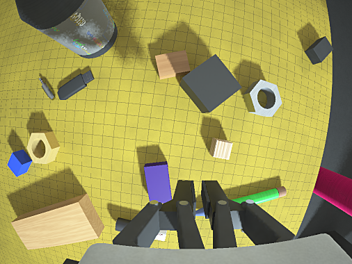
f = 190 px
- alignment offset from the gripper's centerline to the cube at pixel x=209, y=84: Right by 1.4 cm / up by 7.9 cm
- alignment offset from the gripper's centerline to the nut at pixel x=270, y=97: Right by 9.5 cm / up by 7.6 cm
- alignment offset from the gripper's centerline to the marker: Right by 8.4 cm / down by 5.1 cm
- alignment offset from the gripper's centerline to the plug at pixel x=74, y=85: Left by 13.7 cm / up by 9.0 cm
- sideways alignment to the block at pixel x=157, y=181: Left by 3.8 cm
